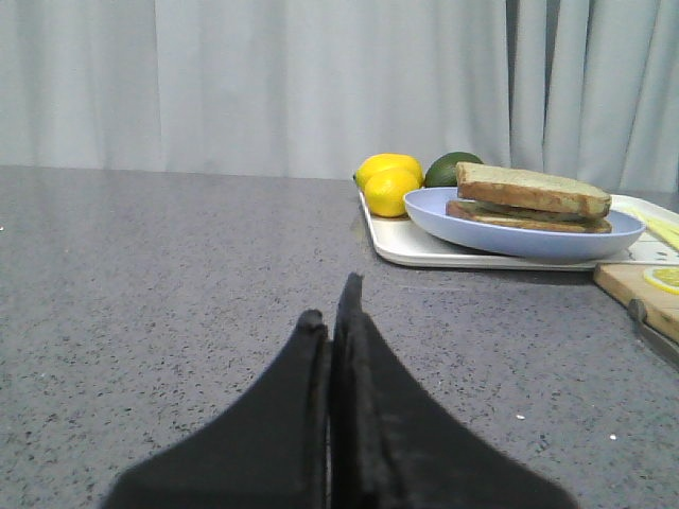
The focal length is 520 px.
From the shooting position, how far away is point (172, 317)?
35.1cm

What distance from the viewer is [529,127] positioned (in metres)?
0.776

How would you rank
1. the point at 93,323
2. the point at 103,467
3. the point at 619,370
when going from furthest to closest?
the point at 93,323
the point at 619,370
the point at 103,467

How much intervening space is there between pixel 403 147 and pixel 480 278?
1.249ft

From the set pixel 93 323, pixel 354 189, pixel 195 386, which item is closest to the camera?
pixel 195 386

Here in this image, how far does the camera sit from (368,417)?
0.251 ft

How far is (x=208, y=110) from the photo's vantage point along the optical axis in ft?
2.449

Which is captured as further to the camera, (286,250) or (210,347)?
(286,250)

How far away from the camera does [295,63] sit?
0.734m

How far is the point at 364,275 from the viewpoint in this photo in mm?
438

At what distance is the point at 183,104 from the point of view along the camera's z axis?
74.1 cm

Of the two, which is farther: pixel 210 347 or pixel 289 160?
pixel 289 160

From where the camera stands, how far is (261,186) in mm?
728

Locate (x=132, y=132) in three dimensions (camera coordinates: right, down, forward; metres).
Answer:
(-0.299, -0.142, 0.752)

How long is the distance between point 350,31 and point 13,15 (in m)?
0.450

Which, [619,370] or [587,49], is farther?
[587,49]

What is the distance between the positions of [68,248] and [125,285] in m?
0.107

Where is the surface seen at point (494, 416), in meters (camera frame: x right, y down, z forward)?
(0.080, 0.095, 0.270)

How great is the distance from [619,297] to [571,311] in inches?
1.86

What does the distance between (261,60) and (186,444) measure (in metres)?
0.721

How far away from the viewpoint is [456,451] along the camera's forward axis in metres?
0.067

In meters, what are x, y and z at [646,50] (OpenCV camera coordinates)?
(0.442, -0.261, 0.756)

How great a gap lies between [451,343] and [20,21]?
0.709 metres
